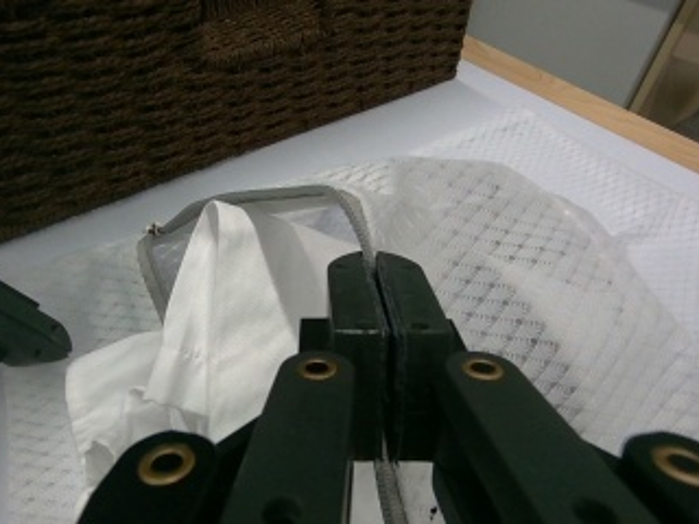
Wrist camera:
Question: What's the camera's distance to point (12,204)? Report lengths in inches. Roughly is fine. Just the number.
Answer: 10

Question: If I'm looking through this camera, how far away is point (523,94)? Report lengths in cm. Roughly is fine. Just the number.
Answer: 40

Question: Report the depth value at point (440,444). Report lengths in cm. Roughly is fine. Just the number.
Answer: 8

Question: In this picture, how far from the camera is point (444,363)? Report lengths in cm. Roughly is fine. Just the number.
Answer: 7

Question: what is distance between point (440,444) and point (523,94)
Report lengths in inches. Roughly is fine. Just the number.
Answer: 15

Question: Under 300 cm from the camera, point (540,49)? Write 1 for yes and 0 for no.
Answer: 1

